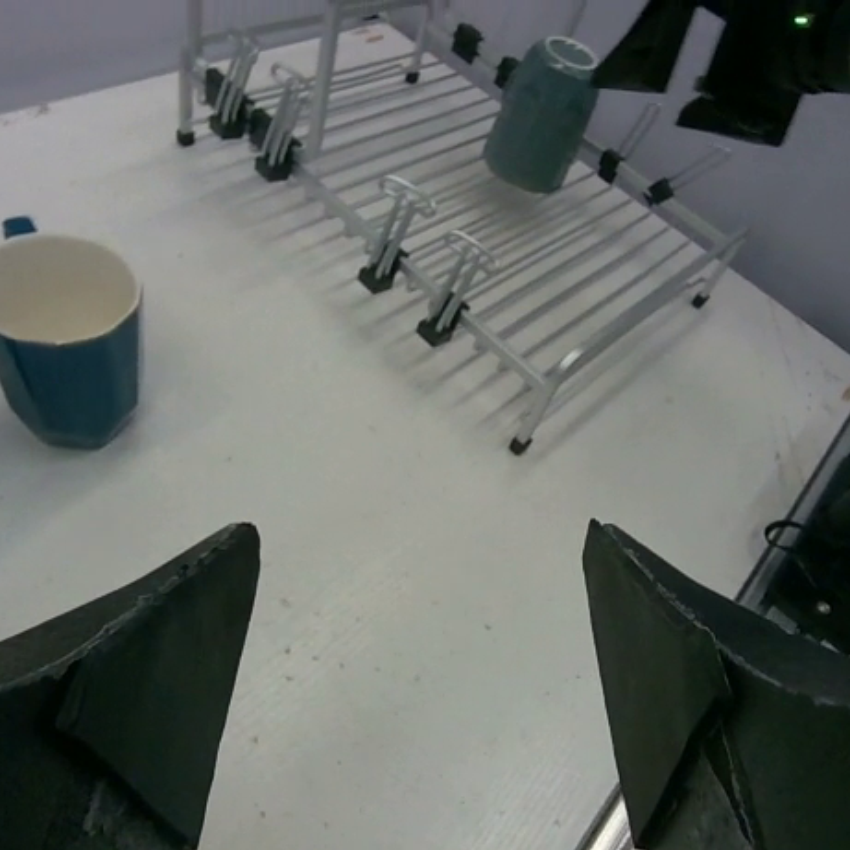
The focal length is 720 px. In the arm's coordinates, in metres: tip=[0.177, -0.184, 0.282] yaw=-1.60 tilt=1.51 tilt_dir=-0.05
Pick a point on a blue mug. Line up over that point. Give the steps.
Blue mug: pixel (56, 299)
Spot straight below the gripper: (292, 826)
Offset right in the picture ~ -0.164 m
Offset up in the picture ~ 0.224 m
Picture right, in the arm's axes = (cos(yaw), sin(yaw)) = (cos(-1.60), sin(-1.60)) = (-0.029, -1.000)
Picture up, in the arm's axes = (-sin(yaw), cos(yaw)) = (1.000, -0.029)
Move = offset right * picture right + offset up * picture up = -0.164 * (-0.029, -1.000) + 0.224 * (1.000, -0.029) = (0.229, 0.158) m
New position = tip + move = (0.177, -0.184) + (0.229, 0.158) = (0.406, -0.026) m
Distance to move = sqrt(0.229**2 + 0.158**2) = 0.278 m
Already lined up (within 0.02 m)? 0.278 >= 0.02, so no
